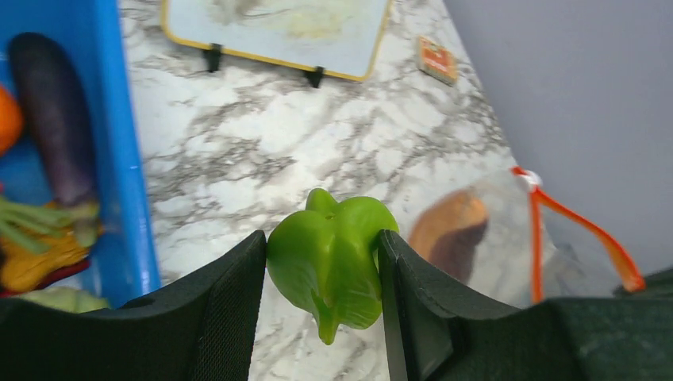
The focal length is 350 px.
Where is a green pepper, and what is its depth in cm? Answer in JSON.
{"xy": [328, 270], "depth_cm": 12.6}
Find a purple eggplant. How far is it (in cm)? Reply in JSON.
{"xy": [52, 120], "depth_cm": 29.6}
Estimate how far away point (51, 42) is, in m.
0.31
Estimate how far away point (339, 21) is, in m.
0.48
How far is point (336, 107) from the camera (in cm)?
54.0
